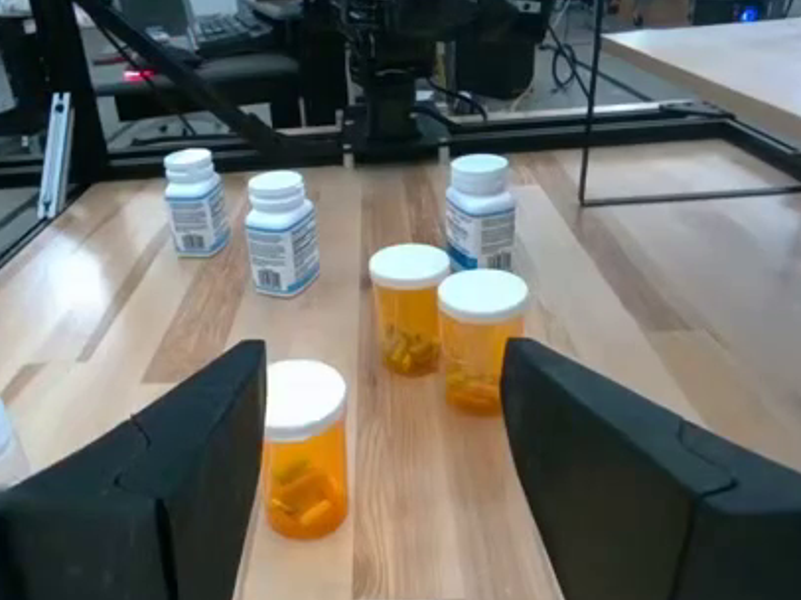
I need the approach-axis distance from the fingertips to the orange bottle.
A. 11.6 cm
B. 5.8 cm
A
Which way should you move, and how far in each direction, so you point directly at the orange bottle?
A. 2.1 cm to the right and 10.3 cm down
B. 2.1 cm to the left and 10.3 cm down
C. 2.1 cm to the right and 10.3 cm up
D. 2.1 cm to the left and 10.3 cm up
B
